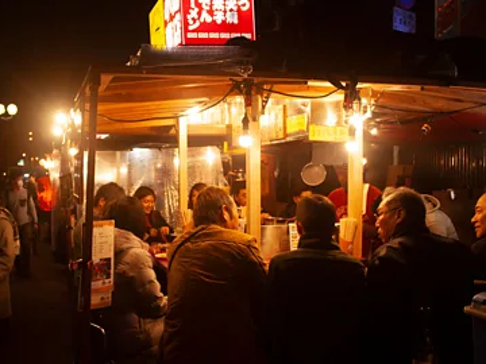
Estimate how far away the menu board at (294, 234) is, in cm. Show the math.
Edges: (293, 222), (294, 249)
Real size ~ 35.7 cm
Size in pixels = sqrt((294 - 293)**2 + (249 - 222)**2) = 27 px
Focal length ~ 480 px
Distance from the camera = focal length * real size / size in pixels = 480 * 35.7 / 27 = 634.7 cm
